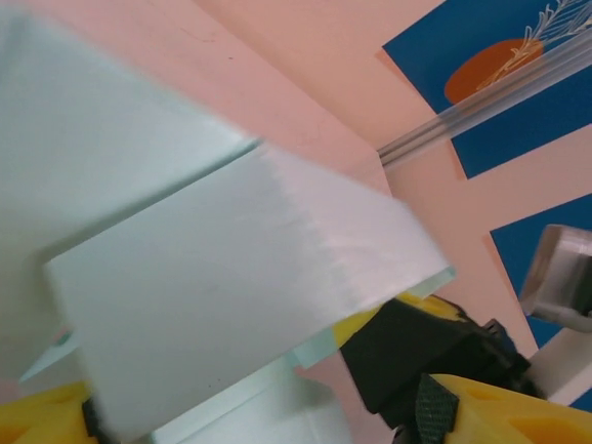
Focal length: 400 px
For the TCP to aim directly at the paper box seen at 223,297, the required in-plane correction is 0.01 meters to the left and 0.03 meters up.
